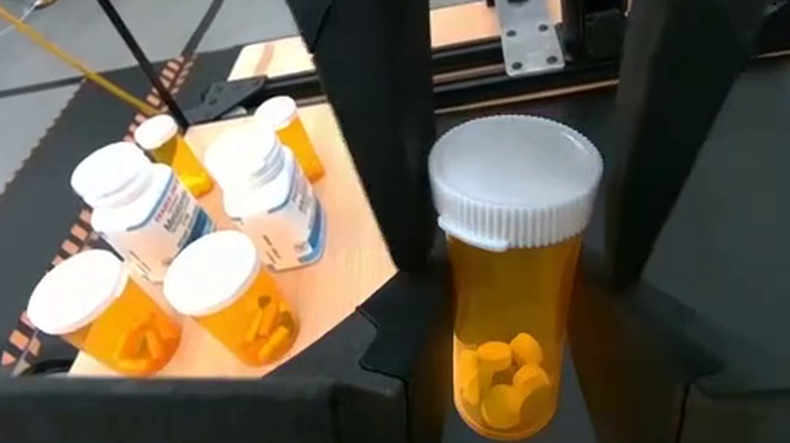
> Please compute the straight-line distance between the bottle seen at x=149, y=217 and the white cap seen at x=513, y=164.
Approximately 0.298 metres.
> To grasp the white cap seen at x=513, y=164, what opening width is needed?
Approximately 0.024 metres.
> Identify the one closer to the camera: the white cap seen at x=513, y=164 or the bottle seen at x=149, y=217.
The white cap.
